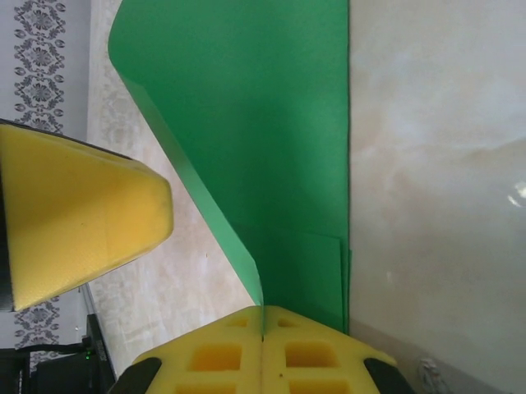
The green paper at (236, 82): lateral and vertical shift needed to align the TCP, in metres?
left 0.01, up 0.06
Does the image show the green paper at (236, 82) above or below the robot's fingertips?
above
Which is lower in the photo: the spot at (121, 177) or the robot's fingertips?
the robot's fingertips
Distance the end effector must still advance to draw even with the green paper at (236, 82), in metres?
0.04
